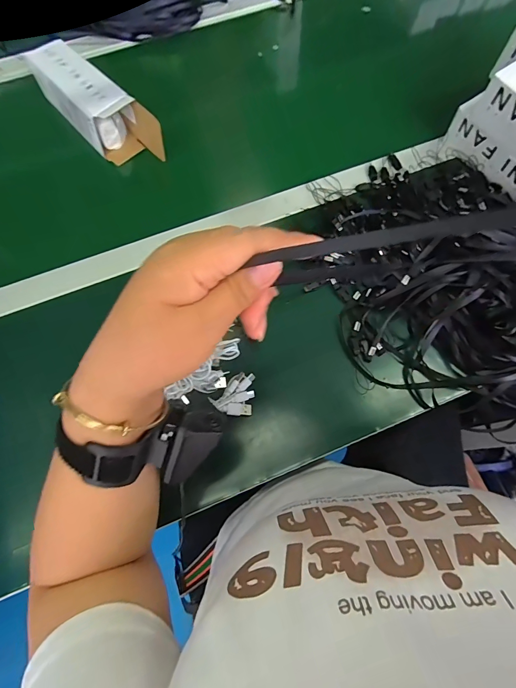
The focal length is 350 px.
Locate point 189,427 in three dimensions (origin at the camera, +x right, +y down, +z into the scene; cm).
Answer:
(-4.3, 5.3, 21.9)

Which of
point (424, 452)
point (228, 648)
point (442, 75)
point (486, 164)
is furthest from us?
point (442, 75)

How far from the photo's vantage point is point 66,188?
95.5 cm

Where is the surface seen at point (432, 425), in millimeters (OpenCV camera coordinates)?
(287, 134, 570)

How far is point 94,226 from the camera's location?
105.0 cm

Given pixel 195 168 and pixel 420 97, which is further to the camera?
pixel 195 168

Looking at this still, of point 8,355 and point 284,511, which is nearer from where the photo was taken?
point 284,511

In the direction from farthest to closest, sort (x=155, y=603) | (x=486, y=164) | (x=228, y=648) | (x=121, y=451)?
(x=486, y=164) → (x=155, y=603) → (x=121, y=451) → (x=228, y=648)

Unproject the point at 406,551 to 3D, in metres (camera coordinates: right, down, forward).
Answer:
(0.085, 0.119, 0.199)

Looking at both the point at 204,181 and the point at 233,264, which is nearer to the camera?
the point at 233,264

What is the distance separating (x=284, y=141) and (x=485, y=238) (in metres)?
0.781

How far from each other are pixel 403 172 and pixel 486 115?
0.344ft

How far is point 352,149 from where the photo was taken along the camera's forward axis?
3.366 feet

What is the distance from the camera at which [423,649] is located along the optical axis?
0.511 feet

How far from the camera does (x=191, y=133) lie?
1.034 metres

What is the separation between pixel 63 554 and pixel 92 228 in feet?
3.322

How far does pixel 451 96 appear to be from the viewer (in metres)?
0.896

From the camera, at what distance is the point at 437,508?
0.734 ft

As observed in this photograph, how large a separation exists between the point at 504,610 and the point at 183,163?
1.198m

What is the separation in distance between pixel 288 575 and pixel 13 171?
103.2 cm

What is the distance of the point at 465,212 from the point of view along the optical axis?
1.455ft

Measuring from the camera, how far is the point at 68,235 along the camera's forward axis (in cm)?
100.6

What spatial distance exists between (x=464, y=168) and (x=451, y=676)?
54.7cm
